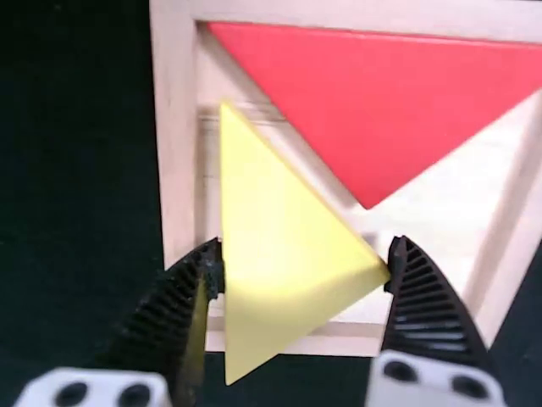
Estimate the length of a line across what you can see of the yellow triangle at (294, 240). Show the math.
Actual span: about 4.3 cm
Endpoints: (222, 243), (363, 238)
Span in pixels = sqrt((363 - 222)^2 + (243 - 238)^2) = 141 px
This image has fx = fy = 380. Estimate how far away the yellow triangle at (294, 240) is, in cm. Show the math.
Distance from the camera = focal length * actual span / span in pixels = 380 * 4.3 / 141 = 11.6 cm
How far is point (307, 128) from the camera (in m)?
0.118
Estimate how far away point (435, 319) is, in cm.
9.2
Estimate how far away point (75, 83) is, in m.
0.114
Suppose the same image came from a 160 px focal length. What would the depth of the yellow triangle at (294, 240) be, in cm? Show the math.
Distance from the camera = focal length * actual span / span in pixels = 160 * 4.3 / 141 = 4.9 cm
